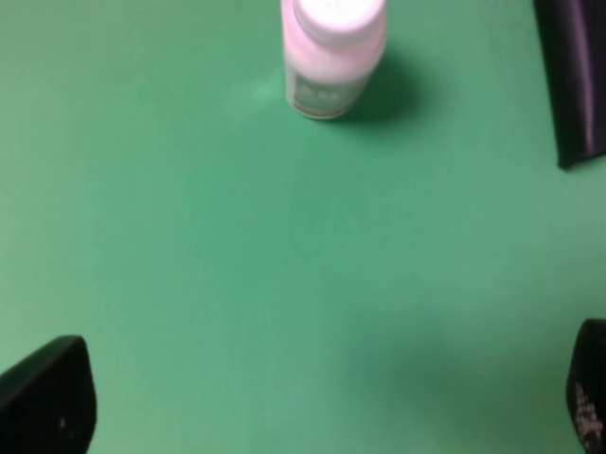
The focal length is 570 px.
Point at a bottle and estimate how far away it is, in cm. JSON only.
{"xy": [331, 57], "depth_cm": 28.1}
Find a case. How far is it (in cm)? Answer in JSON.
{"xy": [573, 79], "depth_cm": 37.6}
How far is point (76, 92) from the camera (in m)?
0.40
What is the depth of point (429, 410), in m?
0.40
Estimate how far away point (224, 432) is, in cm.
39.5
